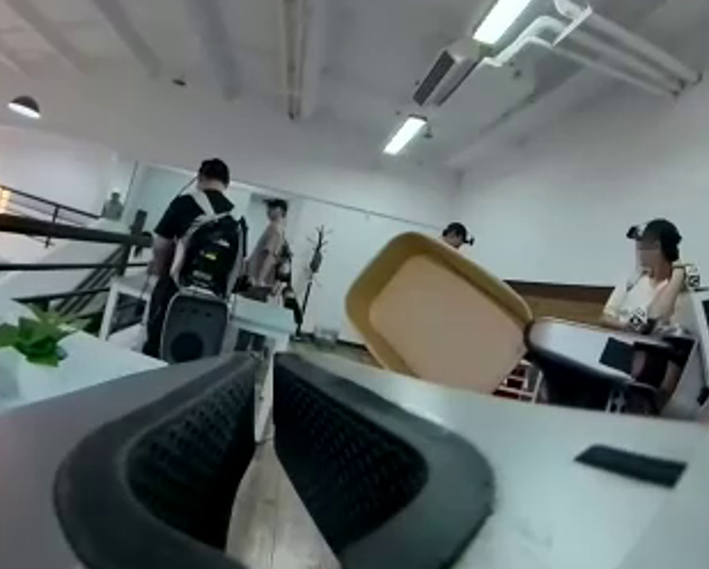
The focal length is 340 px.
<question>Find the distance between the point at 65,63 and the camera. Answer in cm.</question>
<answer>386.4cm.</answer>
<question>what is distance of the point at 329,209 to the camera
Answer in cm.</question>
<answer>544.3cm.</answer>
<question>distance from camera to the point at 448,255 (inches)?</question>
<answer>13.1in.</answer>
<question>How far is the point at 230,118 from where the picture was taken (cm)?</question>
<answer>498.0cm.</answer>
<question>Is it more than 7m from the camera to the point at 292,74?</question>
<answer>No.</answer>
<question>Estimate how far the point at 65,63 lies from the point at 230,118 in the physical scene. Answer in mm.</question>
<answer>3422mm.</answer>
